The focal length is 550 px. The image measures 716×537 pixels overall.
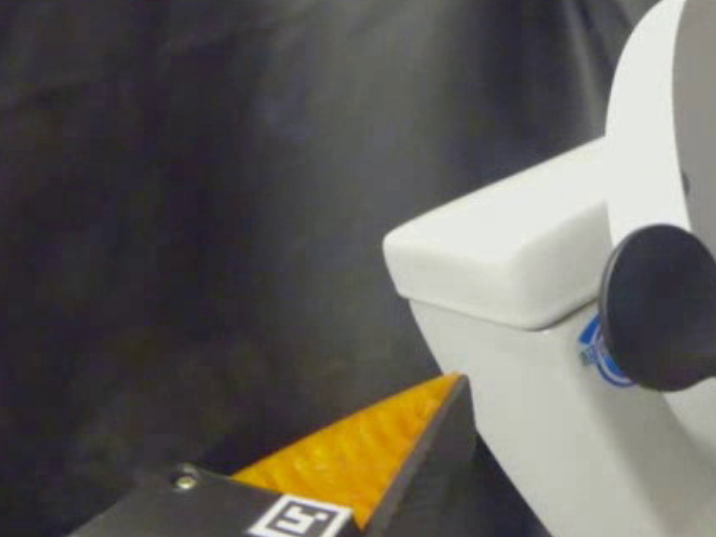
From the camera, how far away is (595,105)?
560 millimetres

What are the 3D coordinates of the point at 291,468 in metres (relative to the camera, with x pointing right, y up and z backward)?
(-0.019, -0.050, -0.116)

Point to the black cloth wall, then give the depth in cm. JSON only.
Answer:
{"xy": [198, 48], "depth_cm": 50.7}

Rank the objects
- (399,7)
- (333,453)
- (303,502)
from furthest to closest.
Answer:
(399,7)
(333,453)
(303,502)

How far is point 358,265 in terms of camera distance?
0.54 metres

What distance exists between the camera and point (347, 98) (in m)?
0.52

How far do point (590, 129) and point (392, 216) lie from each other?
0.26 metres

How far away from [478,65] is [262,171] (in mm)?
247

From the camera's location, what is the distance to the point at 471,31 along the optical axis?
0.51 metres

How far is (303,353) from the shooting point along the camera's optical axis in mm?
553

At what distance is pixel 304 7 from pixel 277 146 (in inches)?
6.25

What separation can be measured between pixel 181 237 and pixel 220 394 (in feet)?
0.57

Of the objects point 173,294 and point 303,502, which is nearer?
point 303,502

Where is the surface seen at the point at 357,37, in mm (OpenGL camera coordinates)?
(-16, 251, -507)

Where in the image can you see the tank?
[510, 244]

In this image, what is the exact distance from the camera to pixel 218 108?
517 millimetres

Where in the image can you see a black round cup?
[671, 311]

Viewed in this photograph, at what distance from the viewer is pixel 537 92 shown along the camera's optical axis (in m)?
0.54

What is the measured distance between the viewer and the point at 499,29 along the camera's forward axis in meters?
0.52

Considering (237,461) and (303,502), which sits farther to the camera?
(237,461)
